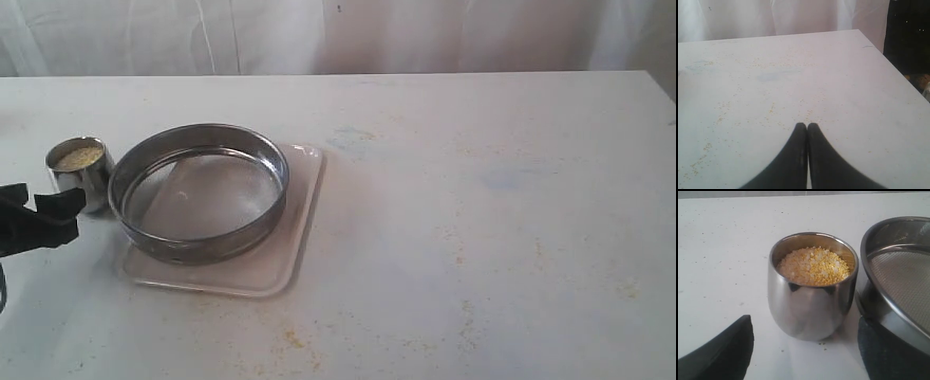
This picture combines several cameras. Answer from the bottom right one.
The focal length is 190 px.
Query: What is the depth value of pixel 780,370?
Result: It's about 16.3 centimetres away.
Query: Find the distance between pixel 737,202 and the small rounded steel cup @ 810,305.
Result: It's about 33.8 centimetres.
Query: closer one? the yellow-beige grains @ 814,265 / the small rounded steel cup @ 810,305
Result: The small rounded steel cup is in front.
